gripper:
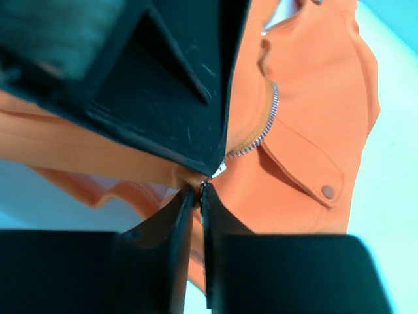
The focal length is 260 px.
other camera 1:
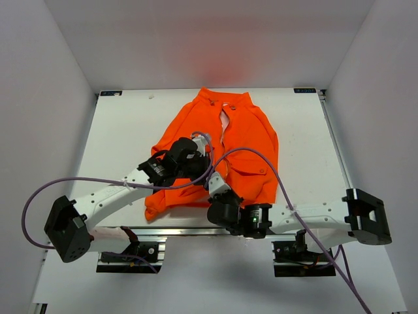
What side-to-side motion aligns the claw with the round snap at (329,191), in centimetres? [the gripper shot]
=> 14.1 centimetres right.
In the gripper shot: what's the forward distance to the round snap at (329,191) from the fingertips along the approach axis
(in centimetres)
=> 7.4 centimetres.
